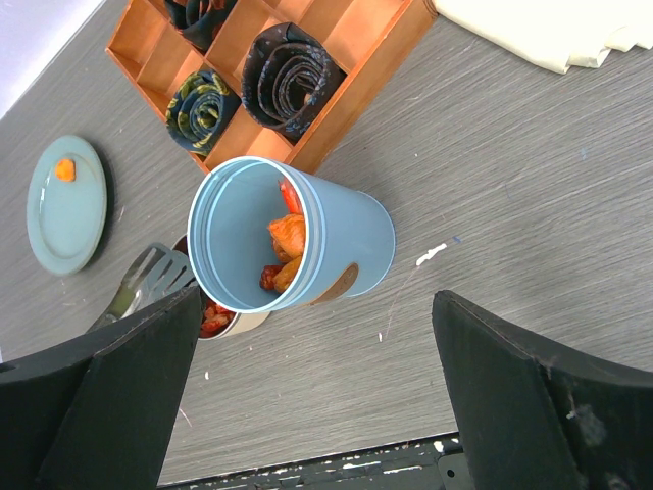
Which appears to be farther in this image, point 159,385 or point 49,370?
point 159,385

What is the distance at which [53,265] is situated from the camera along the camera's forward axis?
636 millimetres

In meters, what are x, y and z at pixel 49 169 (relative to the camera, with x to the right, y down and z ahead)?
(-0.448, -0.131, 0.654)

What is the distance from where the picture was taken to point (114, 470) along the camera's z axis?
0.297ft

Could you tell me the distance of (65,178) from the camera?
24.49 inches

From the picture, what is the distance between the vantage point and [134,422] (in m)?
0.10

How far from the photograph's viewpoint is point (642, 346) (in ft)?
0.93

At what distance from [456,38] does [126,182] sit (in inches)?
18.44

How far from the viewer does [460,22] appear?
340 mm

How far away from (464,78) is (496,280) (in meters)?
0.18

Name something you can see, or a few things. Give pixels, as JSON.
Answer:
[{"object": "light-blue cylinder", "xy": [306, 240]}]

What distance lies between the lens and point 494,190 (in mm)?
335

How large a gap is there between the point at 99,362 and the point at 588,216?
0.34 metres

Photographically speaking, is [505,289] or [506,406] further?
[505,289]

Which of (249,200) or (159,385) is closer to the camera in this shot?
(159,385)

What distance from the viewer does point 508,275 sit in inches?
12.91

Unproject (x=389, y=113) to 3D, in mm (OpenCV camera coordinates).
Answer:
(65, -129, 381)

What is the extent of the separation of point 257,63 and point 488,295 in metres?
0.30
